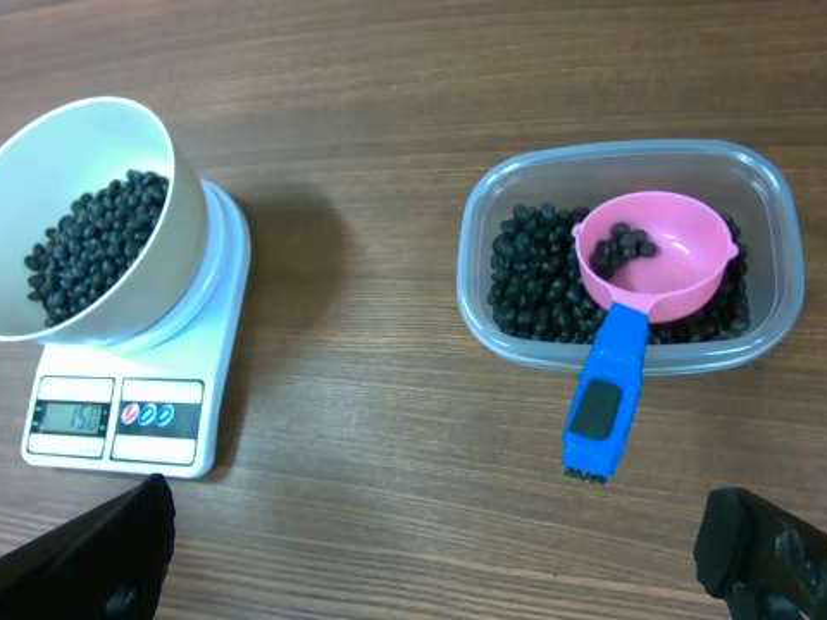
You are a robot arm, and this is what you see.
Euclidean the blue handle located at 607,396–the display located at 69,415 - 366 mm
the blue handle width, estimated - 24 mm
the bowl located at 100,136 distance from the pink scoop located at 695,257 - 395 mm
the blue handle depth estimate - 233 mm
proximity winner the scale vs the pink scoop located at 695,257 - the pink scoop
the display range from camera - 387 mm
